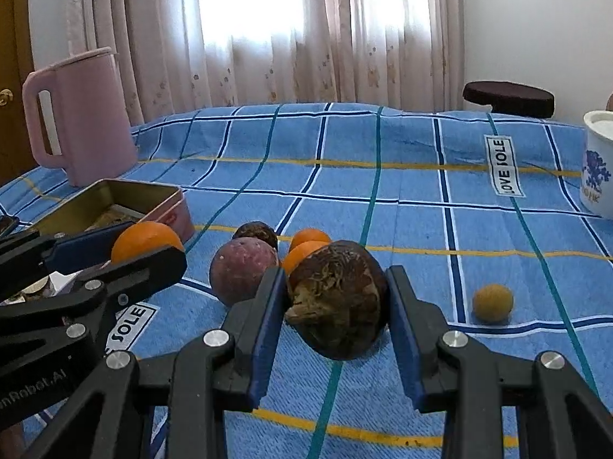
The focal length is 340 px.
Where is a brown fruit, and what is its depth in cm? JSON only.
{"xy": [338, 291], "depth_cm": 10.0}
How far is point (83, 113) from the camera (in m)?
0.407
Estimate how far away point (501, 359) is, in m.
0.071
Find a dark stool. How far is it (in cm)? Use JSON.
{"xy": [517, 99], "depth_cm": 168.9}
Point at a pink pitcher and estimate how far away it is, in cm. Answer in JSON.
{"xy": [84, 85], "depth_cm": 39.5}
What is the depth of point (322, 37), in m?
1.381
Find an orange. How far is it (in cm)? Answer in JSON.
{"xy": [142, 237], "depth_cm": 13.7}
